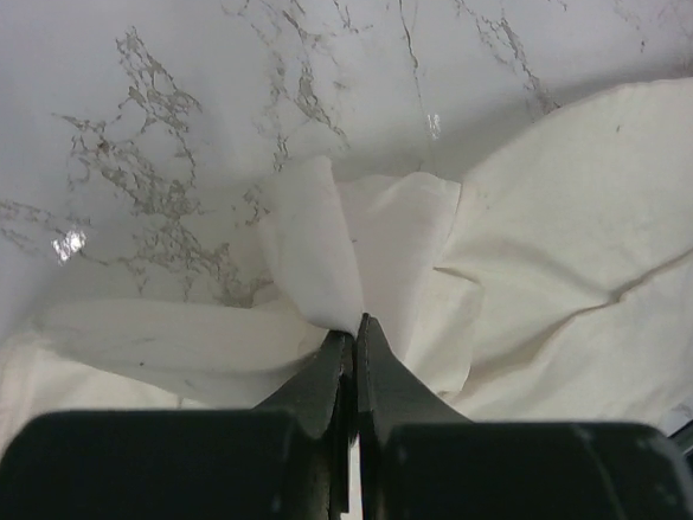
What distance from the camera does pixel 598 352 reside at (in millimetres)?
411

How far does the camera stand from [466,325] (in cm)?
34.4

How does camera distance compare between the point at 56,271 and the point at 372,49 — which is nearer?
the point at 56,271

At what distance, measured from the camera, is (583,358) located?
40.5 cm

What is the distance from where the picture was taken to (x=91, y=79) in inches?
8.95

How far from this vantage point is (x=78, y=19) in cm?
22.1

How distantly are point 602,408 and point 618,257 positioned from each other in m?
0.149

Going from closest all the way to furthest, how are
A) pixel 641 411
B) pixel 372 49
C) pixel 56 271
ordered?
pixel 56 271
pixel 372 49
pixel 641 411

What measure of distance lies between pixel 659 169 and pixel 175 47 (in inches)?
15.30

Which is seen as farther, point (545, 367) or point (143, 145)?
point (545, 367)

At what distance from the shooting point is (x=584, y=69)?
13.29 inches

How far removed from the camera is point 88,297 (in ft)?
0.809

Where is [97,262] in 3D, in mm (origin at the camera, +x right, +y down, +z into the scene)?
(-130, 1, 245)

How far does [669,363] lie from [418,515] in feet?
1.788

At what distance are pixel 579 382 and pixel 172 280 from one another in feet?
1.171

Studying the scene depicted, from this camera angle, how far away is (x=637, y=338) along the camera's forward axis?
0.428m

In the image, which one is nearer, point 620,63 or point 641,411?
point 620,63

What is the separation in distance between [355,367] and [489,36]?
0.915ft

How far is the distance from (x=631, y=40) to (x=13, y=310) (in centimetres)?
44.6

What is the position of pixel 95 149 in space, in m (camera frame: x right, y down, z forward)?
(-0.125, -0.055, 0.234)

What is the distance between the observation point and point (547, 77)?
0.327 meters

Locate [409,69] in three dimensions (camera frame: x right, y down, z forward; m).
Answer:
(0.039, -0.117, 0.286)

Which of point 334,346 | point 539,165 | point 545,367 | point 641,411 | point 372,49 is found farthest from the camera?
point 641,411
